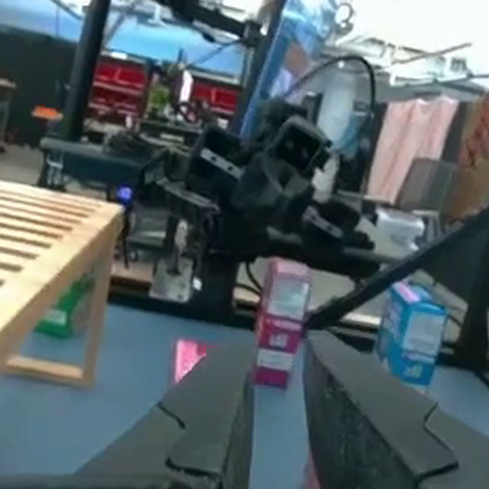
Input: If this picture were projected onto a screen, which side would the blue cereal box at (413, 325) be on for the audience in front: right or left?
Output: right
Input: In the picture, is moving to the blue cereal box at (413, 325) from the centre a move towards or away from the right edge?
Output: towards
